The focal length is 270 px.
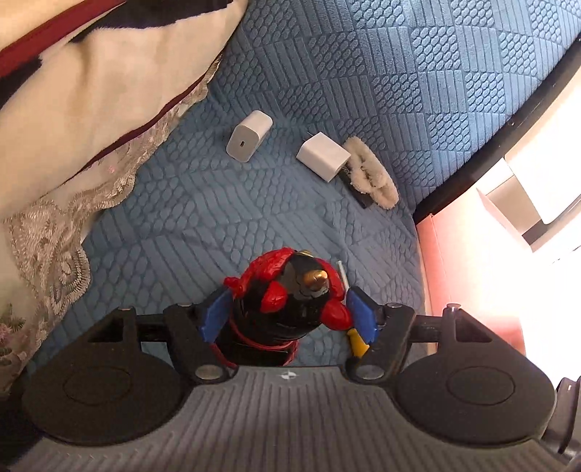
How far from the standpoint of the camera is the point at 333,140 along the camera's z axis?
37.1 cm

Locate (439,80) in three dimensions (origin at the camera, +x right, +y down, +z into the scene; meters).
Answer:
(0.186, -0.184, 0.264)

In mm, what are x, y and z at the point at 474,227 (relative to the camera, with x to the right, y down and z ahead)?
(249, 0, 306)

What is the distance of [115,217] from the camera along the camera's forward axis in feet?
0.59

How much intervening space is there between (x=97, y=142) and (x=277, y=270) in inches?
4.70

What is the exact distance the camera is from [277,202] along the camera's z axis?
28.2 cm

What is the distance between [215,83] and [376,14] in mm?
211

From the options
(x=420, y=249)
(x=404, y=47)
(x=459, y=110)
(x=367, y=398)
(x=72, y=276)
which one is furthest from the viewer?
(x=420, y=249)

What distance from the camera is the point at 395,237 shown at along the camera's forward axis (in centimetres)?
35.7

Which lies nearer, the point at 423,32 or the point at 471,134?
the point at 423,32

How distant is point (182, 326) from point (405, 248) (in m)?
0.34

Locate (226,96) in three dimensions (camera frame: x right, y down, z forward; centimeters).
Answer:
(-8.0, -16.7, 31.1)

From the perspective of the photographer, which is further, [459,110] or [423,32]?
[459,110]

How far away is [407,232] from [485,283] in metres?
0.14

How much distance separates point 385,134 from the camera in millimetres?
349

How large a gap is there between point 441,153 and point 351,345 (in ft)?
0.95

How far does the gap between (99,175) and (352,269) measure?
9.73 inches

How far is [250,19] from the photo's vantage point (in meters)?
0.23

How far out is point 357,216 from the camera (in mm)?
338

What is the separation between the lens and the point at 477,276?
278mm

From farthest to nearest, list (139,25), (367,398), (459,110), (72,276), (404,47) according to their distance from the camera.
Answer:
(459,110) > (404,47) > (72,276) > (139,25) > (367,398)

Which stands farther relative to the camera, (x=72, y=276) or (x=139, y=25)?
(x=72, y=276)

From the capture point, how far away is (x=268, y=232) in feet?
0.84
